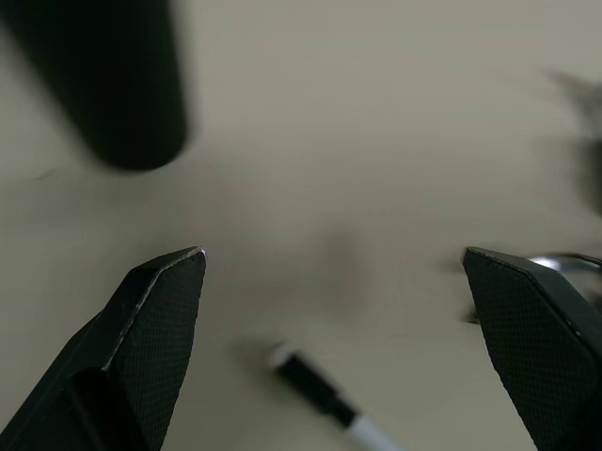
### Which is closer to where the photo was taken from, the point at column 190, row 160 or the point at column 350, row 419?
The point at column 350, row 419

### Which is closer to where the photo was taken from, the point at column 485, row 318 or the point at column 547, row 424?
The point at column 547, row 424

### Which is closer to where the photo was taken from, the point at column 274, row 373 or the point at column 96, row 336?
The point at column 96, row 336

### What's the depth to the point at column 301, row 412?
13.9 cm

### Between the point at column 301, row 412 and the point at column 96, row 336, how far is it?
10.0 cm

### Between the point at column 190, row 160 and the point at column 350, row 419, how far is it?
14.7 cm

